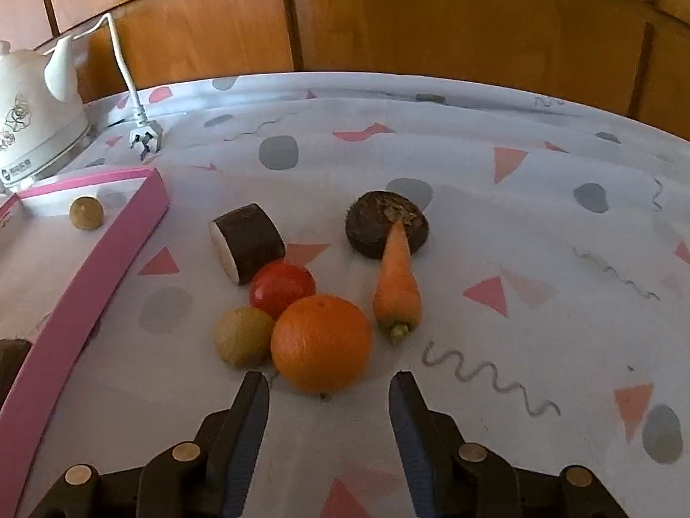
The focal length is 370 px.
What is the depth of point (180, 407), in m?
0.14
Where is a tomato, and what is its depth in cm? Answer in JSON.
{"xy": [277, 284], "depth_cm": 16.4}
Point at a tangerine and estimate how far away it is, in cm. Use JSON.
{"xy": [321, 344], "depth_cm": 13.1}
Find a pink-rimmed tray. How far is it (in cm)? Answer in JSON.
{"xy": [39, 278], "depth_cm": 20.3}
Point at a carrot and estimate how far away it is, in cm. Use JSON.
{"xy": [397, 308], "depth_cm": 15.7}
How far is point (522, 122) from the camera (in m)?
0.28
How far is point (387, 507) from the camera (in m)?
0.11
